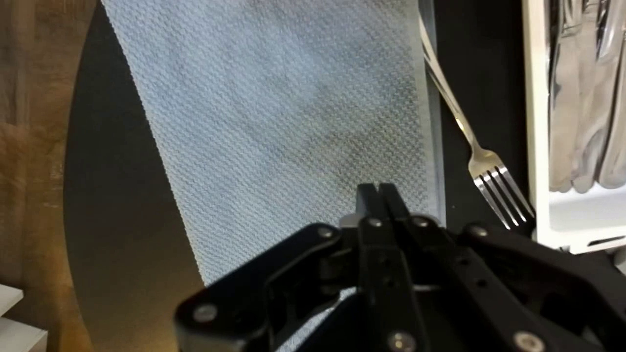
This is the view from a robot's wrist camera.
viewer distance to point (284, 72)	9.9 inches
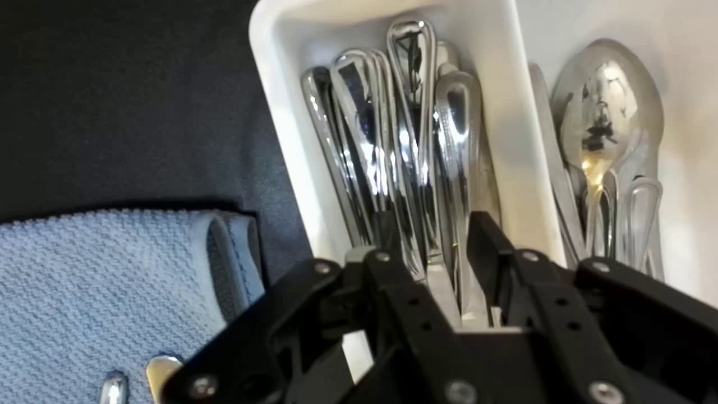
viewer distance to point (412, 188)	7.8 inches
